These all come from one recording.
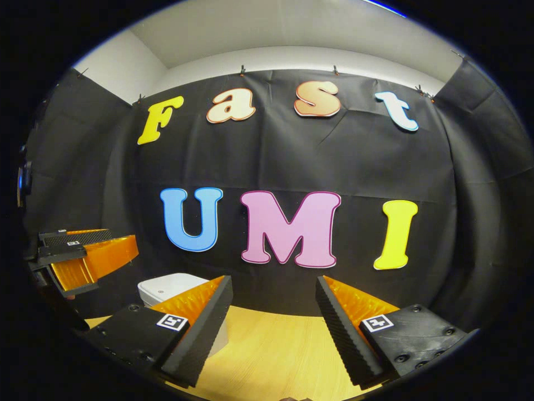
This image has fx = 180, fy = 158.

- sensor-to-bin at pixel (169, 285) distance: 42.1 cm
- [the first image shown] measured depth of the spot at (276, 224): 65.6 cm
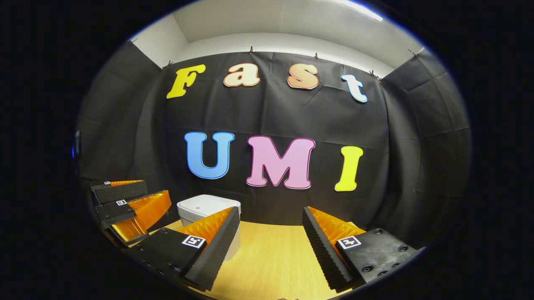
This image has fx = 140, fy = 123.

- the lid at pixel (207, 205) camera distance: 45.3 cm
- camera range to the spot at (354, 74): 71.9 cm
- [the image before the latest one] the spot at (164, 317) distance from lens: 6.1 cm
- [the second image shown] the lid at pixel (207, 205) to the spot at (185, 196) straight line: 50.7 cm
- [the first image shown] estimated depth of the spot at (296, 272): 65.0 cm
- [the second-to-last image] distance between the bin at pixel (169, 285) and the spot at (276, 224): 44.9 cm
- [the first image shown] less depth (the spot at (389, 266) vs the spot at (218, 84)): the spot at (389, 266)
